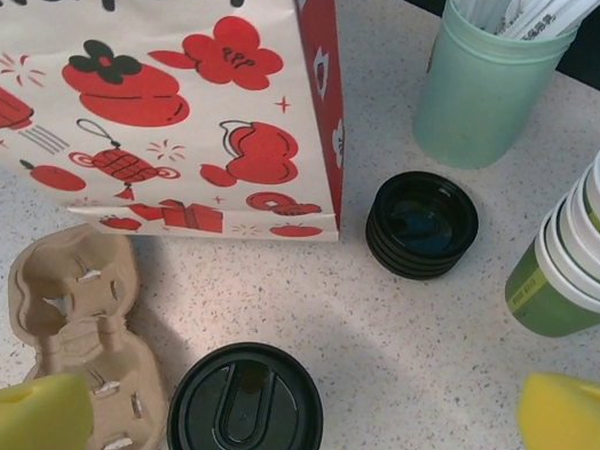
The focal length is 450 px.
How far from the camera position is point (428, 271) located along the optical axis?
15.05 inches

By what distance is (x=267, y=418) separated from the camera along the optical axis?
0.800ft

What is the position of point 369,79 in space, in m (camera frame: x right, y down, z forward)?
(0.084, -0.177, 0.548)

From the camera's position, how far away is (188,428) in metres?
0.243

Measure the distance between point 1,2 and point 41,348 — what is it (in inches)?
10.65

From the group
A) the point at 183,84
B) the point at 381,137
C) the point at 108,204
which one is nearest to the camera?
the point at 183,84

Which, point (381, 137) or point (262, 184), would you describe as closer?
point (262, 184)

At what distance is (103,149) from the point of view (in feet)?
0.833

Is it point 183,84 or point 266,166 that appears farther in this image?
point 266,166

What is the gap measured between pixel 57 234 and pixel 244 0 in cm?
32.3

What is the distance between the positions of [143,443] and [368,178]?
12.49 inches

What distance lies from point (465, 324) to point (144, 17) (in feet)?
1.128

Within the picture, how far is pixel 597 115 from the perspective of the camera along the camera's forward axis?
513 millimetres

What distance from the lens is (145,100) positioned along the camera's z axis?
20.8 cm

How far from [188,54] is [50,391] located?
0.142 meters

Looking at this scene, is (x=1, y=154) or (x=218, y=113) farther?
(x=1, y=154)

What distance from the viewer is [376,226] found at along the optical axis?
38.0 cm

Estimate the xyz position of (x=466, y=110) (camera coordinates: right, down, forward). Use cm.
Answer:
(15.4, -10.6, 41.4)

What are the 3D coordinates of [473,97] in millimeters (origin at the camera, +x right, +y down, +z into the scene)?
(155, -113, 400)

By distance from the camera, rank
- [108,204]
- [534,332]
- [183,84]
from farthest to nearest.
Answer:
[534,332]
[108,204]
[183,84]

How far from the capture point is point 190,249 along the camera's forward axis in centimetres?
43.3

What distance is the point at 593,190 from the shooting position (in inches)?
9.95

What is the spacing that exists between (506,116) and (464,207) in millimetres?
101
